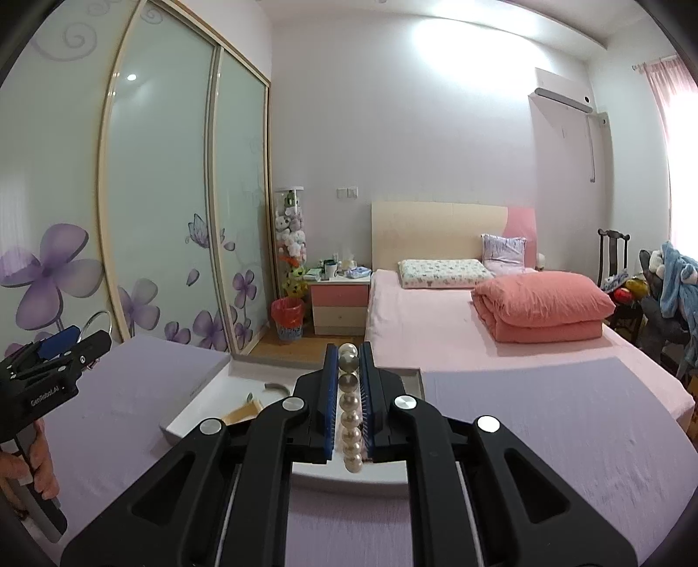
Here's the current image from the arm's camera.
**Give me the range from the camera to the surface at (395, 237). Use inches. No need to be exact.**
84 inches

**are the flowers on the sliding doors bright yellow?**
no, the flowers on the sliding doors are purple.

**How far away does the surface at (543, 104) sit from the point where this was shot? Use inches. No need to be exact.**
65 inches

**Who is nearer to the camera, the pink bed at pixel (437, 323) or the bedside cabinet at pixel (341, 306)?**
The pink bed

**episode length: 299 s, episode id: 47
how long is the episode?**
the episode is 299 s long.

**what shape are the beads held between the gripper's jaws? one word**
round

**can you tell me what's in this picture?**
a black gripper holds a string of beads over a white tray on a purple-covered surface, with a bedroom behind it.

